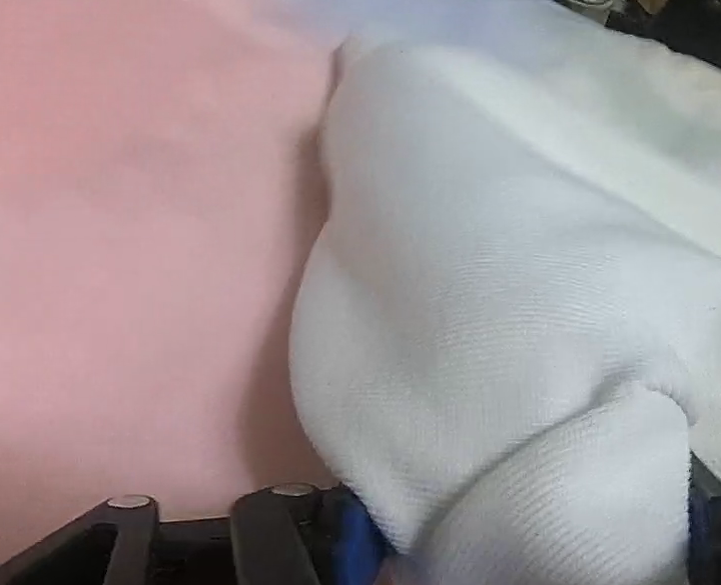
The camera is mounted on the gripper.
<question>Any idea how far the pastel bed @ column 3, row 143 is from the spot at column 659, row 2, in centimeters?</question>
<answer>128.9 centimeters.</answer>
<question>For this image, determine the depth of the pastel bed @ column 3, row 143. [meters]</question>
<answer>0.198 meters.</answer>
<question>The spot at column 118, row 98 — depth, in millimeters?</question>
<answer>226 millimeters.</answer>
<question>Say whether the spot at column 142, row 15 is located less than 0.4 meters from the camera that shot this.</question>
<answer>Yep.</answer>
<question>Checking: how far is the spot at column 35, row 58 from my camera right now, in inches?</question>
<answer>8.7 inches.</answer>
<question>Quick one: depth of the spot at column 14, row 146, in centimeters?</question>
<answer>19.9 centimeters.</answer>
